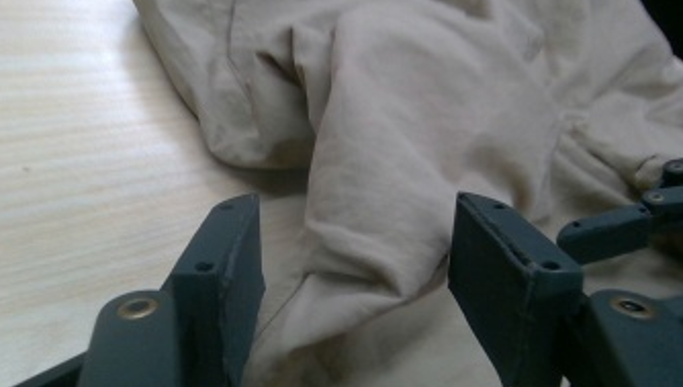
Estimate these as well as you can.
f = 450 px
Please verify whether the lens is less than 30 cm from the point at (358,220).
yes

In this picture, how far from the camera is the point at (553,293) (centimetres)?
7.2 cm

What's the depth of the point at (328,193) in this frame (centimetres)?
12.2 cm

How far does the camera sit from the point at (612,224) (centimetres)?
20.0 cm

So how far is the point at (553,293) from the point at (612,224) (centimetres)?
15.3 cm

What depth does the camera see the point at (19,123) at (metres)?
0.163 m

